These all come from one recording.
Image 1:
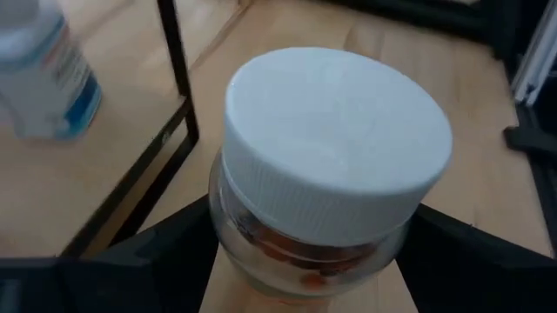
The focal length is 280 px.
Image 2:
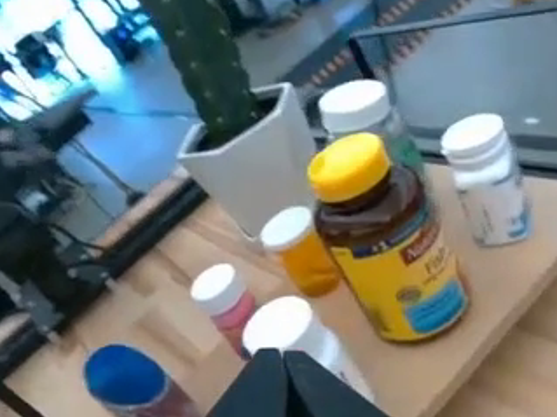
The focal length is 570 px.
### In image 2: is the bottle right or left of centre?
right

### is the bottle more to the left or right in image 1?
left

